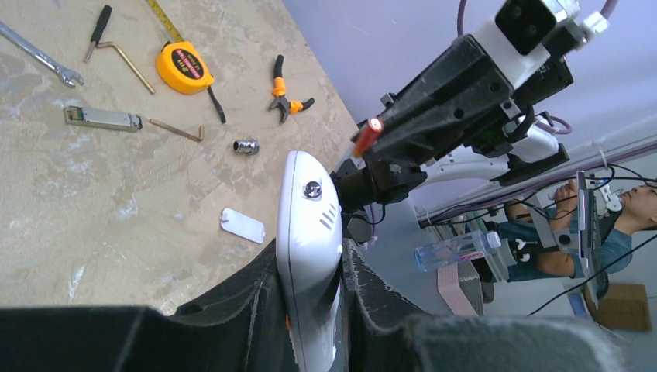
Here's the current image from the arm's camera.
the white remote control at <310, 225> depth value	3.9 inches
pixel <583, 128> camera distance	28.7 inches
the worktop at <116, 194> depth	11.3 inches
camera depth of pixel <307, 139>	22.8 inches
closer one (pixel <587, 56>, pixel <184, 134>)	pixel <184, 134>
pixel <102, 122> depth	11.4 inches
